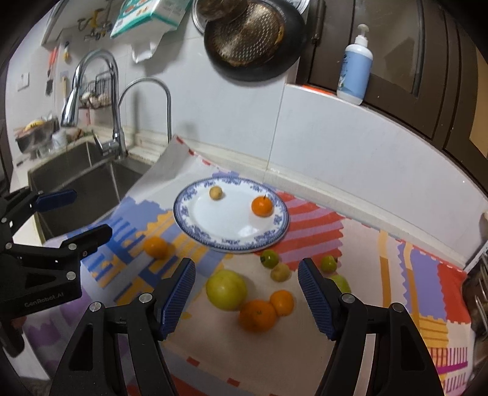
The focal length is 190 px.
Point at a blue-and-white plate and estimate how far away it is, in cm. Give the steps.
Pixel: (226, 224)
Edge pixels: (173, 207), (289, 220)
Size in the image = sqrt((289 - 173)^2 + (220 - 207)^2) = 117 px
Real size ≈ 21.6 cm
Depth = focal length * real size / size in the image = 190 * 21.6 / 117 = 35.1 cm
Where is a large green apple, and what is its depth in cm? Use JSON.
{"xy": [226, 288], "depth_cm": 19.4}
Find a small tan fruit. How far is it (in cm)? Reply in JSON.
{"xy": [280, 274], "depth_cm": 24.5}
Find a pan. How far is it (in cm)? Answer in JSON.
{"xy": [241, 48], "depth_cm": 26.3}
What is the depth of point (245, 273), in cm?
26.1
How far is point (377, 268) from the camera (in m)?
0.291
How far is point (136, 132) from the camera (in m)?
0.563
